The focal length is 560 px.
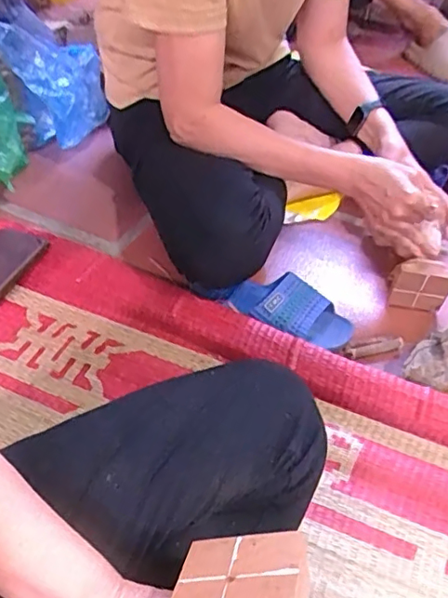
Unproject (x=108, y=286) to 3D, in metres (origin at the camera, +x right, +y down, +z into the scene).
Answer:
(-0.154, -0.014, 0.747)

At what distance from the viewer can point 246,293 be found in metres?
0.762

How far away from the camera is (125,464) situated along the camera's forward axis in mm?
374

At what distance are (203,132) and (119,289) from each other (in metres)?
0.229

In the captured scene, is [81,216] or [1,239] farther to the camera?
[81,216]

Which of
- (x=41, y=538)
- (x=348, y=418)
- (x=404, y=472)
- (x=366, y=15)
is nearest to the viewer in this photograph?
(x=41, y=538)

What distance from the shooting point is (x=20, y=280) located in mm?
766

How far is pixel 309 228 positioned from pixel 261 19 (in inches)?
11.71

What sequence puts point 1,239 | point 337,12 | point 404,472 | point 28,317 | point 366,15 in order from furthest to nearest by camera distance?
point 366,15, point 337,12, point 1,239, point 28,317, point 404,472

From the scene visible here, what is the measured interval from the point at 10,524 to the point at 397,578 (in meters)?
0.365

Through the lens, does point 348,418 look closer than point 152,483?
No

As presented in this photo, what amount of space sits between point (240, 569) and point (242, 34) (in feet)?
2.325

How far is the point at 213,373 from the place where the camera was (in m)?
0.416

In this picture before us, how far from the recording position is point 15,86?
889 millimetres

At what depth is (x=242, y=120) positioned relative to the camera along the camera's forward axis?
2.471 feet

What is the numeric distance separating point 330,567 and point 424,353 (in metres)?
0.263

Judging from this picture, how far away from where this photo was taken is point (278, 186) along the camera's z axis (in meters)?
0.749

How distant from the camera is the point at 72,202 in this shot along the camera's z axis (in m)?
0.921

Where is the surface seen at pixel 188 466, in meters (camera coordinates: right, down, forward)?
(-0.024, 0.114, 0.370)

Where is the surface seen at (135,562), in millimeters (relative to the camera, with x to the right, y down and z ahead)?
(-60, 178, 362)

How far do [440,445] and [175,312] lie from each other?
343 millimetres

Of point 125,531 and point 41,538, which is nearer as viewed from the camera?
point 41,538

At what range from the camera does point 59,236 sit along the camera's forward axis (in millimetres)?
844
